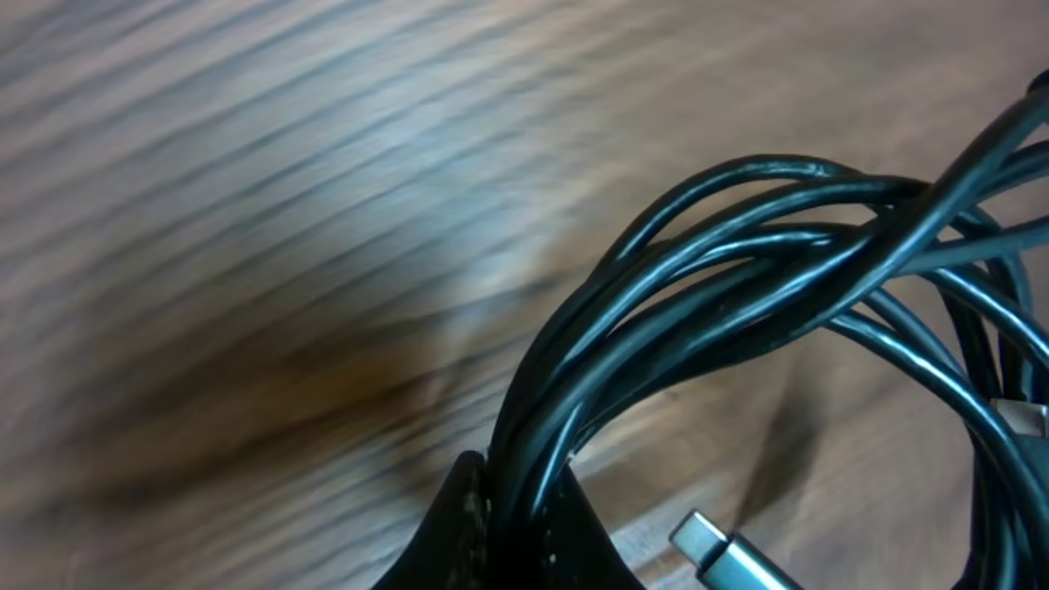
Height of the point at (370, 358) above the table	0.00 m
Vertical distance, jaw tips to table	0.03 m
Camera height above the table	0.12 m
